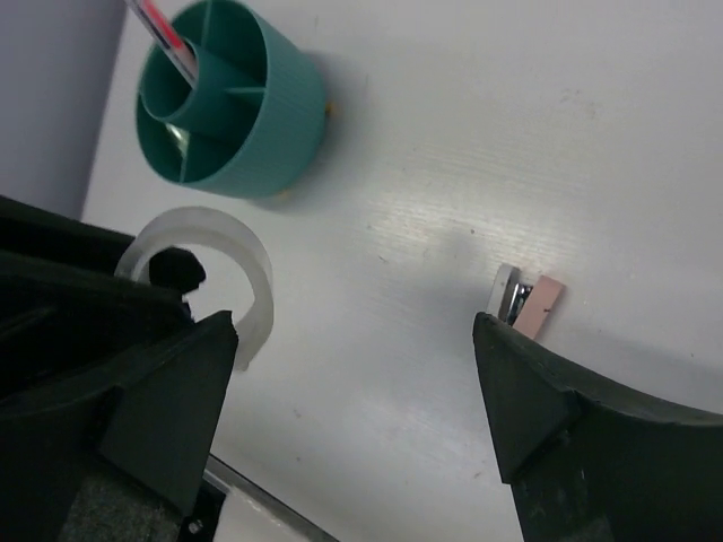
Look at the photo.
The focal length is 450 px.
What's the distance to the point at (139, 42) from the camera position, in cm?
53.2
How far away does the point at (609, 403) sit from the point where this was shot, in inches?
2.9
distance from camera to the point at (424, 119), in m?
0.356
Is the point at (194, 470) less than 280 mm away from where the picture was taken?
yes
